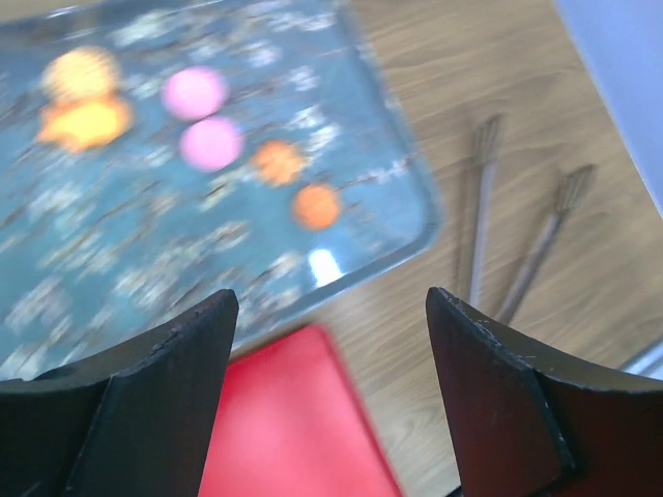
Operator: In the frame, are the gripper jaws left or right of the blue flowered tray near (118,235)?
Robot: right
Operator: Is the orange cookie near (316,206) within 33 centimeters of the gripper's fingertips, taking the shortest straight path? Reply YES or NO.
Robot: YES
